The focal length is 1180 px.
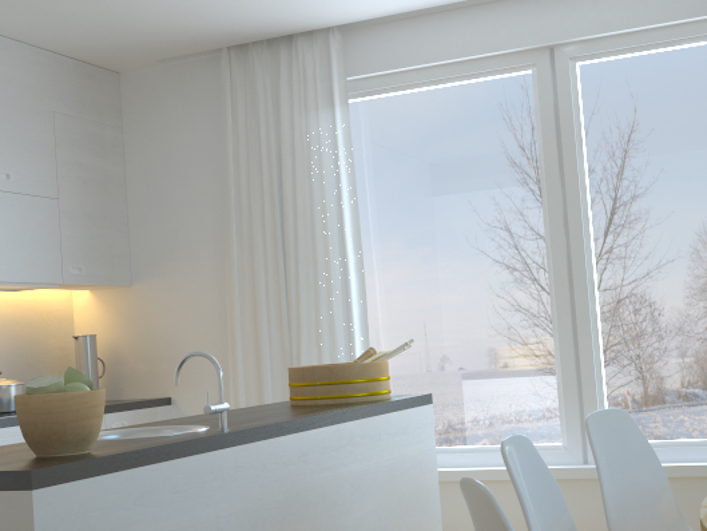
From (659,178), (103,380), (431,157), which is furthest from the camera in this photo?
(103,380)

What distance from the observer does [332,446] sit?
3.63 metres

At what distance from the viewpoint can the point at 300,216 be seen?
19.0ft

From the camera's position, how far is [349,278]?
5.70 metres

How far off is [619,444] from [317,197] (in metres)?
2.46

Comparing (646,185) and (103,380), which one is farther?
(103,380)

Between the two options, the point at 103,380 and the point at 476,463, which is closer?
the point at 476,463

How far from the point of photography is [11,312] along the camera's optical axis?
5938mm

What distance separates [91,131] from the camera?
239 inches

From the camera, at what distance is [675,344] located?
5266 mm

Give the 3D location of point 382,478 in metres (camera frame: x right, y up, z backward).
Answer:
(0.10, -0.72, -3.99)

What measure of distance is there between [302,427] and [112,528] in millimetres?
991

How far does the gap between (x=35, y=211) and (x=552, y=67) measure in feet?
8.29

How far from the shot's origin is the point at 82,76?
603cm

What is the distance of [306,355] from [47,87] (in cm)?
182

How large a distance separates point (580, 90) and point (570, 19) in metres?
0.32

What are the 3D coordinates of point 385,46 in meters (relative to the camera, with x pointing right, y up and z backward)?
(0.15, 1.06, -5.75)

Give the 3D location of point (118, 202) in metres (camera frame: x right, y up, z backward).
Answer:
(-1.25, 0.33, -6.23)

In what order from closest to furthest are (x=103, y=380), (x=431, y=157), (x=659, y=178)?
(x=659, y=178) < (x=431, y=157) < (x=103, y=380)

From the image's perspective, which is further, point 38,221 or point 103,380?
point 103,380

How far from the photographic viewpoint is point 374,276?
5.83 m

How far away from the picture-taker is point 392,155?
19.1 ft

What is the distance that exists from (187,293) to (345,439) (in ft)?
8.47
